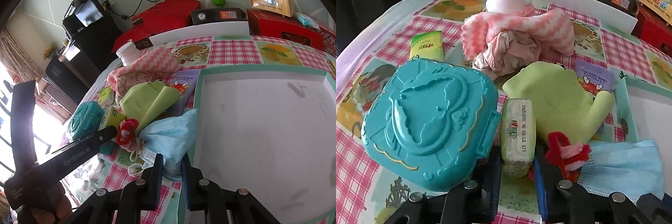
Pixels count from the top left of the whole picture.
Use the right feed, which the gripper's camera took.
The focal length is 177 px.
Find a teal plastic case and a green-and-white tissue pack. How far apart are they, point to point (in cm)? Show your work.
Teal plastic case: at (429, 121), depth ≈ 8.3 cm
Green-and-white tissue pack: at (517, 133), depth ≈ 11.2 cm
Difference in the image plane ≈ 4.6 cm
Depth difference = 11.2 − 8.3 = 2.9 cm
Total distance = √(difference in the image plane² + depth difference²) = √(4.6² + 2.9²) = 5.4 cm
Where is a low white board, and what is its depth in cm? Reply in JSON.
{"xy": [588, 6], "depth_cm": 37.5}
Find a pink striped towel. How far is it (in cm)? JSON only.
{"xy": [527, 26], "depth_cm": 17.4}
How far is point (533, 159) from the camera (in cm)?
10.4
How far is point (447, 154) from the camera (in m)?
0.078
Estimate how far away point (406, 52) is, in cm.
22.2
